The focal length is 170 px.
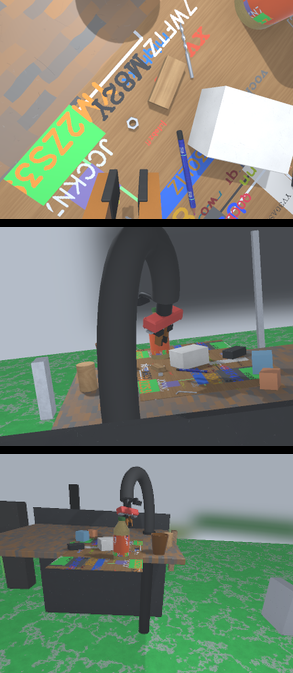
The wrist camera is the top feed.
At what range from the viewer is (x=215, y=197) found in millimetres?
231

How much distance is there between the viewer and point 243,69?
0.747 feet

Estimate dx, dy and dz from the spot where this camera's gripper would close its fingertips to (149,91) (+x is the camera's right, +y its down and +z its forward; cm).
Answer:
(1.5, -6.9, 10.0)

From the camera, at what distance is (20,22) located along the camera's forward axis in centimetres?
18.7

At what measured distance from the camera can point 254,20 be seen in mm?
211

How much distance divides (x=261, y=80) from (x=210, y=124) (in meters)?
0.116

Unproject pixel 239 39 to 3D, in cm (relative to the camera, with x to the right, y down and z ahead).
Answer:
(12.0, -9.2, 22.4)

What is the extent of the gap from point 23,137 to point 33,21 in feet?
0.421

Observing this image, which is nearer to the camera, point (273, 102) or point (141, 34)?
point (273, 102)

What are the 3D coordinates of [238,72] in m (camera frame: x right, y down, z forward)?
(0.121, -0.048, 0.227)

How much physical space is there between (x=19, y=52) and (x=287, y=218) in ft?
1.353

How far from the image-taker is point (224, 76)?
0.735 feet

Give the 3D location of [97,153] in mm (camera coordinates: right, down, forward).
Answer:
(-59, 53, 205)

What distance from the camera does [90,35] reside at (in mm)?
198

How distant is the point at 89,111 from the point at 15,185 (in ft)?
0.377

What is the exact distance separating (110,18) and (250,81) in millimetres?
195

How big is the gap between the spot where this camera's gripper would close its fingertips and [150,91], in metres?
0.122

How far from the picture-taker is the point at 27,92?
191 mm

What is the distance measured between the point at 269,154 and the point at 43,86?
0.254 m

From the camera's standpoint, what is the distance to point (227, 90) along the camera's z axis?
169 mm

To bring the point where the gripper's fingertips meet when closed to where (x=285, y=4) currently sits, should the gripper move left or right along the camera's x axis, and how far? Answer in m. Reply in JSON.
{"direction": "right", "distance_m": 0.150}

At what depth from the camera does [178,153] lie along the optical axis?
22.0 cm
